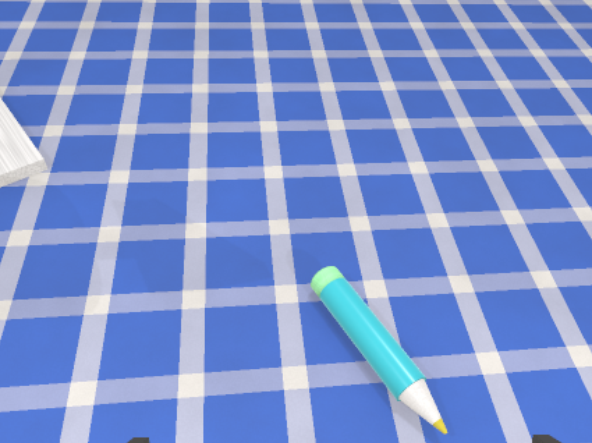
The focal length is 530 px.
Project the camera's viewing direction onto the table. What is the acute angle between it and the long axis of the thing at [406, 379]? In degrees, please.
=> 34 deg.
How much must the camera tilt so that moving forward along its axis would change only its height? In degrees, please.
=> 43 deg.
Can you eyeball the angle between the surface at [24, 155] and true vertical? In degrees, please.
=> 90 deg.
